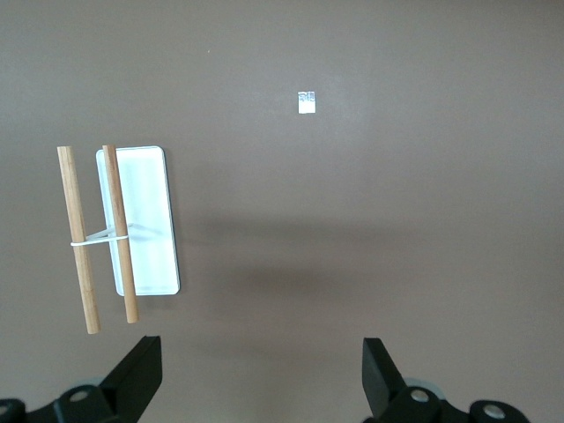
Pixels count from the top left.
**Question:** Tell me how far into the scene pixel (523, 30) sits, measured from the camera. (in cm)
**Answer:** 46.9 cm

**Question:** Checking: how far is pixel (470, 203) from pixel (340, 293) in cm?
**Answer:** 24.1 cm

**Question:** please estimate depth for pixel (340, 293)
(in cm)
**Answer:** 55.0 cm

